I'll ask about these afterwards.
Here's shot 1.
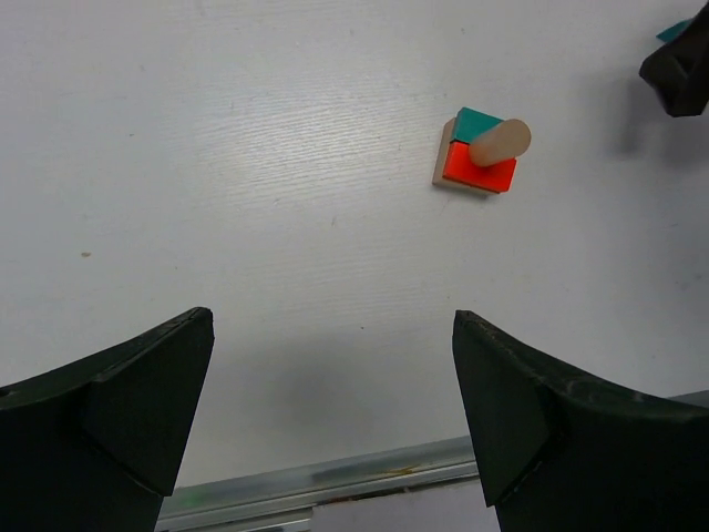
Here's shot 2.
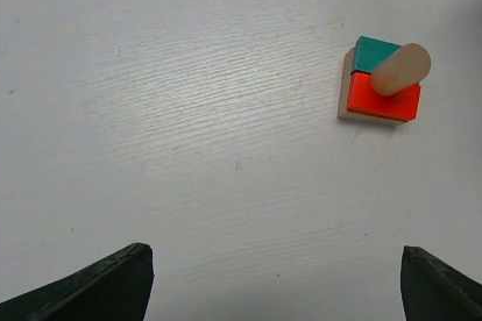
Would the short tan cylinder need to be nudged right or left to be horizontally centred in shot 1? left
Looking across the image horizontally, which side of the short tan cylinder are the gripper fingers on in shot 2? left
